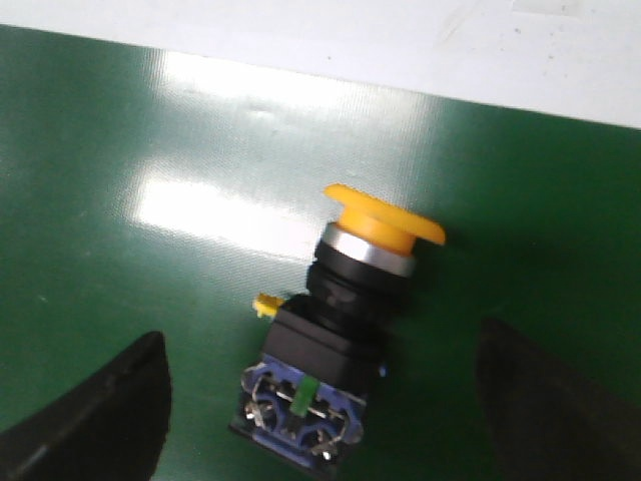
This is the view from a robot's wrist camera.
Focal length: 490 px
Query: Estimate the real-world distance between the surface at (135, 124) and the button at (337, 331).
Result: Just about 104 millimeters.
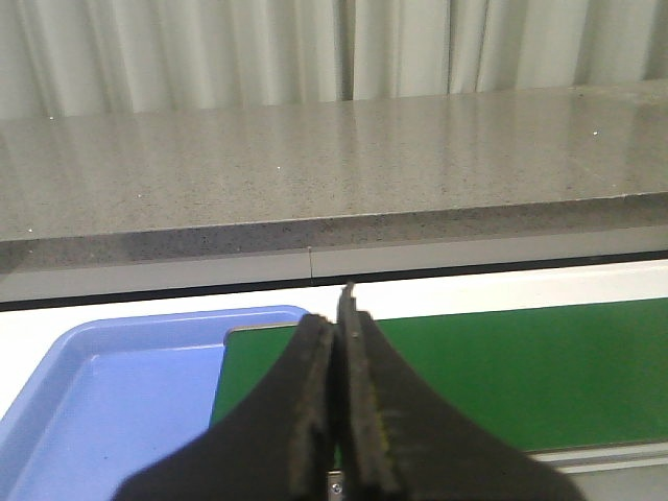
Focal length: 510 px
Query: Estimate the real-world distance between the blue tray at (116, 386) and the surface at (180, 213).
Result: Just about 218 millimeters.
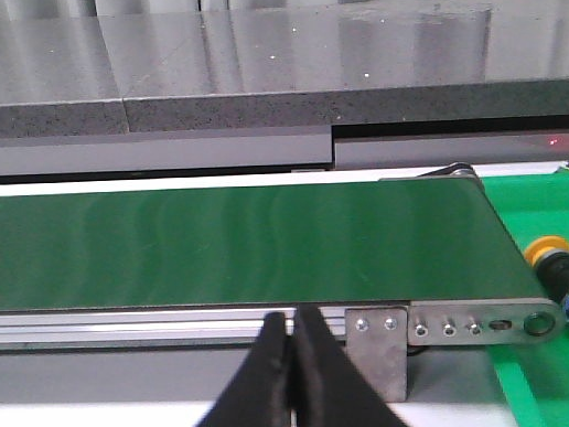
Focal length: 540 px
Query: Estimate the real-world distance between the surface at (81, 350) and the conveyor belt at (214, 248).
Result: Just about 118 millimeters.
